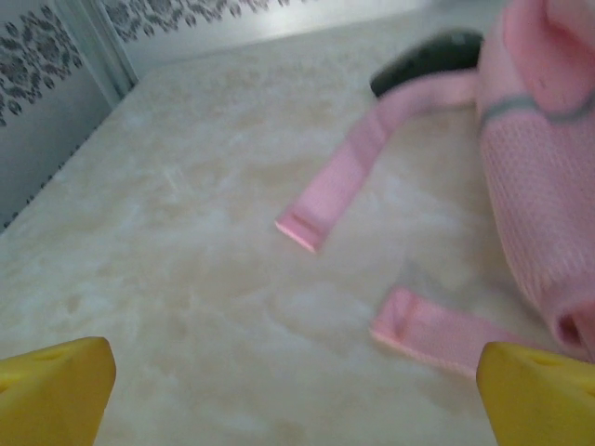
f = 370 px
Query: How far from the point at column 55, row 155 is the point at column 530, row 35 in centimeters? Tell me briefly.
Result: Somewhere around 44.2 cm.
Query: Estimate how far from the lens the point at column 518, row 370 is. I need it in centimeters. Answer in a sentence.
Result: It's 7.8 cm away.
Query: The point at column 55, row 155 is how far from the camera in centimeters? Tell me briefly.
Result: Close to 40.3 cm.
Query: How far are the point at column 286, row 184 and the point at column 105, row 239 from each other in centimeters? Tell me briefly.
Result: About 12.6 cm apart.
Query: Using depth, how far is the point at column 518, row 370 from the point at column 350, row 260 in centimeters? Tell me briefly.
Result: Straight line: 10.8 cm.
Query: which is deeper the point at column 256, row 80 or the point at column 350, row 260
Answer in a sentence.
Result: The point at column 256, row 80 is deeper.
